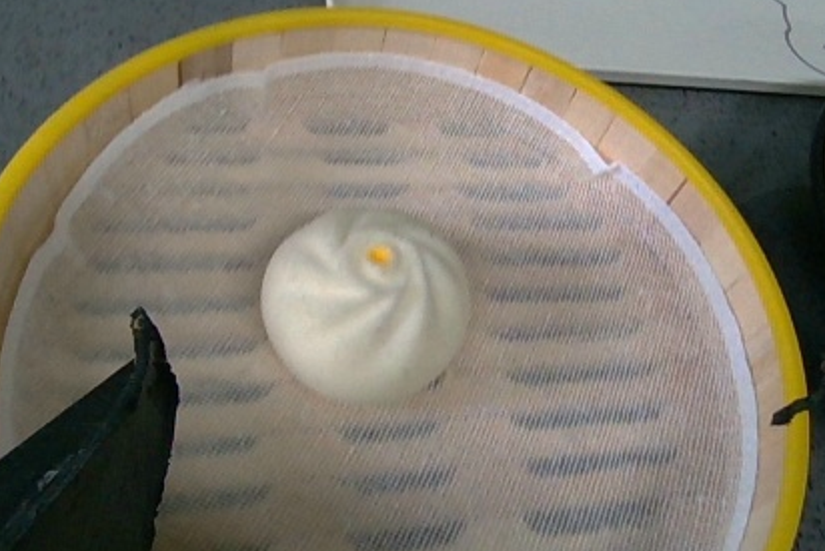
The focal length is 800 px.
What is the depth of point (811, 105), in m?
0.398
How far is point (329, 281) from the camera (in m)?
0.204
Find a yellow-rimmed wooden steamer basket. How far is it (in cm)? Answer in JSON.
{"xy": [547, 487], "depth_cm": 21.5}
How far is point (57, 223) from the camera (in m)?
0.212
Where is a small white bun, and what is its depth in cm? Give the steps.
Position in the image: (365, 293)
Opposite edges: (261, 301), (468, 312)
Span in pixels = sqrt((468 - 261)**2 + (312 - 301)**2) = 207 px
Real span ~ 5.6 cm
Depth = focal length * real span / span in pixels = 800 * 5.6 / 207 = 21.6 cm
